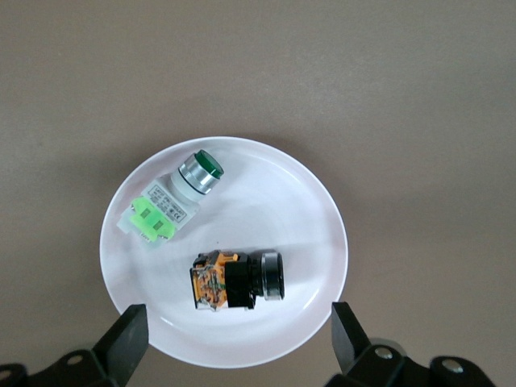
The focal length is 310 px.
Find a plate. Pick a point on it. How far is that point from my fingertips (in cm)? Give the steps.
Where the fingertips would meet: pixel (239, 308), depth ≈ 16.4 cm
Plate: pixel (269, 203), depth ≈ 24.1 cm
Forward = object depth − fingertip depth = 24.1 − 16.4 = 7.7 cm
Right of the fingertips ≈ 1.8 cm
Down from the fingertips ≈ -5.3 cm
Straight-line distance = √(forward² + right² + down²) = √(7.7² + 1.8² + (-5.3)²) = 9.5 cm
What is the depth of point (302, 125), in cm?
23.0
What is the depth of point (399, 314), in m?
0.263
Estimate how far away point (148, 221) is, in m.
0.215
